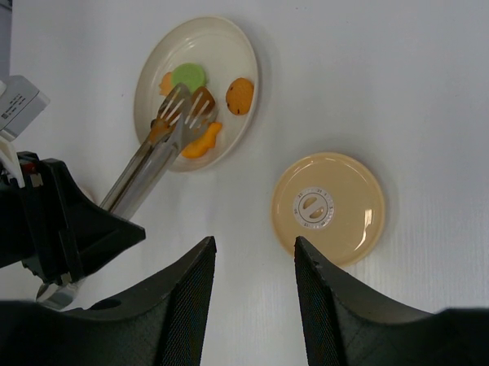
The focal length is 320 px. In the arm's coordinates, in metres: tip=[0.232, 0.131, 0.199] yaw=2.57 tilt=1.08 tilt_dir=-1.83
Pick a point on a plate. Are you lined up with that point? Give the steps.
Plate: pixel (231, 50)
Where the gripper would land if lowered straight down: (347, 239)
Error right in the image ≈ -0.132 m
Error up in the image ≈ 0.227 m
Image right, in the arm's axes = (cos(yaw), sin(yaw)) = (cos(2.57), sin(2.57)) = (-0.841, 0.541)
Image up, in the arm's axes = (-sin(yaw), cos(yaw)) = (-0.541, -0.841)
Move = error right × image right + error up × image up = -0.132 × (-0.841, 0.541) + 0.227 × (-0.541, -0.841) = (-0.012, -0.262) m
New position = tip + move = (0.232, 0.131) + (-0.012, -0.262) = (0.220, -0.131) m
Distance to move = √((-0.012)² + (-0.262)²) = 0.262 m
Lined up (within 0.02 m)? 0.262 ≥ 0.02, so no
